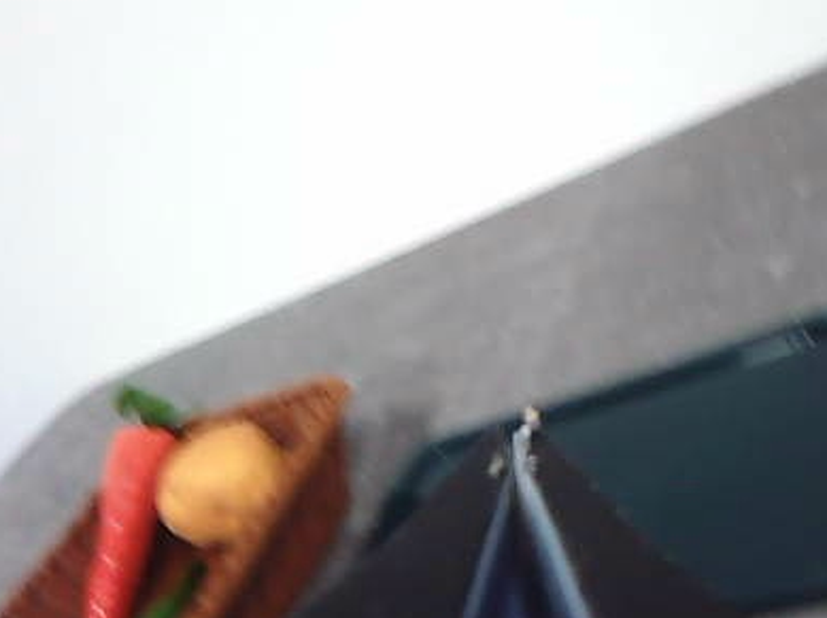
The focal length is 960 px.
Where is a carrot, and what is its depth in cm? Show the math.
Location: (141, 447)
Edge pixels: (99, 526), (151, 538)
Size in pixels = sqrt((151 - 99)^2 + (538 - 526)^2) = 53 px
Real size ≈ 3.0 cm
Depth = focal length * real size / size in pixels = 960 * 3.0 / 53 = 54.3 cm
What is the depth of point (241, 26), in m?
0.83
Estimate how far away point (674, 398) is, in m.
0.48
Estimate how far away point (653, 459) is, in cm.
44.4
